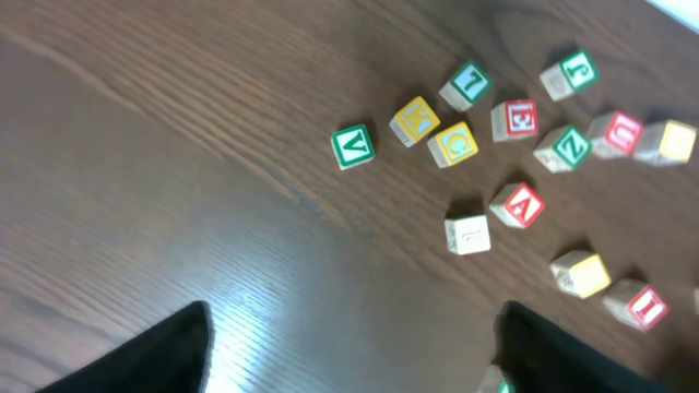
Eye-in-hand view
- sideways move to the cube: right: 145 mm
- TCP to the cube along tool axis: 207 mm
